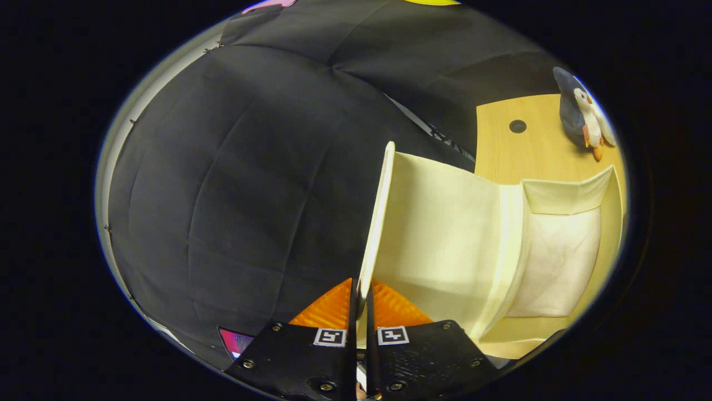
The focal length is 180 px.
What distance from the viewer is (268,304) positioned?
0.545 meters

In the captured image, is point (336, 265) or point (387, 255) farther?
point (336, 265)

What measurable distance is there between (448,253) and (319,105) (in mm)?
673

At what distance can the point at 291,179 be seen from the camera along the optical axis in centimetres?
57.7

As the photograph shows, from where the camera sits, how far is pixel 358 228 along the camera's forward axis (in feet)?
2.242

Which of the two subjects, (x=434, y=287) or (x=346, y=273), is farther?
(x=346, y=273)

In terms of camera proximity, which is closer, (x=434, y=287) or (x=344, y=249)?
(x=434, y=287)

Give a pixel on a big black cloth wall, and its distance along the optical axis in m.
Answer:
(239,184), 0.500 m

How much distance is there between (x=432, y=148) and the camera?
0.795 m

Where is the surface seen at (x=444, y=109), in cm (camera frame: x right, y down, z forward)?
(36.7, -49.3, 62.7)

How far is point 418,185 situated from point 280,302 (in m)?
0.690

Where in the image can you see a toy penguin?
(587, 113)

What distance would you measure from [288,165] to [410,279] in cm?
55.3

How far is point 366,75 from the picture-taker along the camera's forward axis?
565mm

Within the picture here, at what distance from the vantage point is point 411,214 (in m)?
0.185

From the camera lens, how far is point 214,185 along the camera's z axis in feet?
1.496

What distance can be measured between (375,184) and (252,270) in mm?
586

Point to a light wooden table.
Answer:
(534, 150)

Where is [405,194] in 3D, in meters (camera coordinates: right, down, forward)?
(0.048, -0.016, 0.188)

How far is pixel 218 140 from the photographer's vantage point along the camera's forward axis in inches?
17.44
